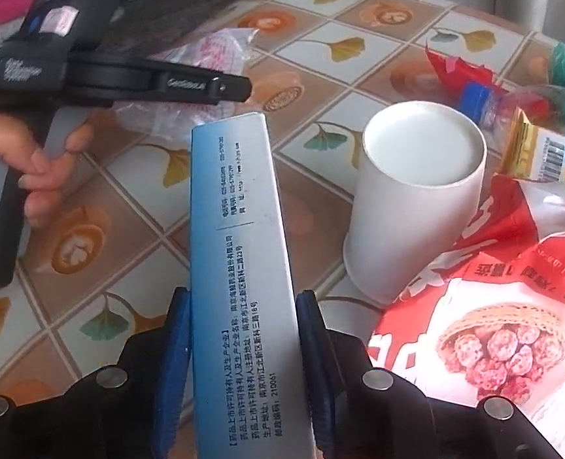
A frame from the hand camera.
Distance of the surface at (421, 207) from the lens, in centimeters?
About 15.7 cm from the camera.
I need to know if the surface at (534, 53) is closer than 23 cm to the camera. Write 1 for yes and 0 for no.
0
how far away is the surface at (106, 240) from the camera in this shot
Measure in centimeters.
Approximately 26.4 cm.
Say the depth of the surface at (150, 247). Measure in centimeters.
It's about 25.6 cm away.
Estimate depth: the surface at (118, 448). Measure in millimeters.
About 64 mm from the camera.
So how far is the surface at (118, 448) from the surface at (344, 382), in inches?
Somewhere around 1.9 in.
